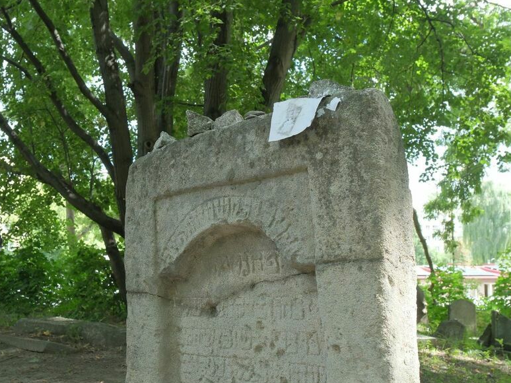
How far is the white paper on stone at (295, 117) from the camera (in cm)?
226.4
